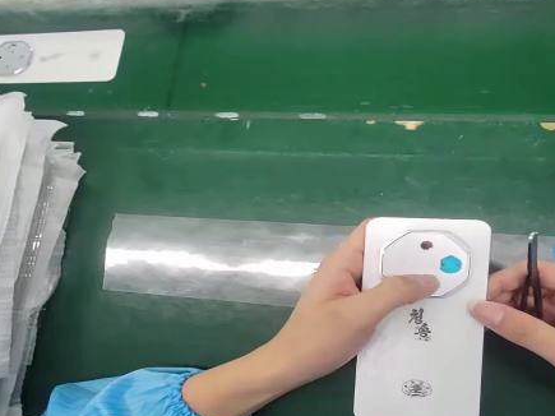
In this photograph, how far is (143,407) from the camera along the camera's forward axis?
25.6 cm

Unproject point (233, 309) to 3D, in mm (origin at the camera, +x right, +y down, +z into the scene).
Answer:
(-36, 112, 333)

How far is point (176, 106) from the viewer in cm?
41.0

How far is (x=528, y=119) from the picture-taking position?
12.30 inches

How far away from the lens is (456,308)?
0.751 ft

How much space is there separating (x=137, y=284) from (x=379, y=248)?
0.740 ft

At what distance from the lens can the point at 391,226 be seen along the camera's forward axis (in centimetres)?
24.2

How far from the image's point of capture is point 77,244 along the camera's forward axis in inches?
15.28

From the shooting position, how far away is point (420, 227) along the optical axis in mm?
238

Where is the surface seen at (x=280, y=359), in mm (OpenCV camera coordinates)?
(2, 116, 225)

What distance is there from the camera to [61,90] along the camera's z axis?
44.7 cm

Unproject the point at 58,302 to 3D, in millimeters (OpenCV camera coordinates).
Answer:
(-197, 114, 376)

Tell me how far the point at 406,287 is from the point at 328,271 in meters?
0.049

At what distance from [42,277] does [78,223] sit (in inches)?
2.76

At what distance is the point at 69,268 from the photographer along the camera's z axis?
0.383m
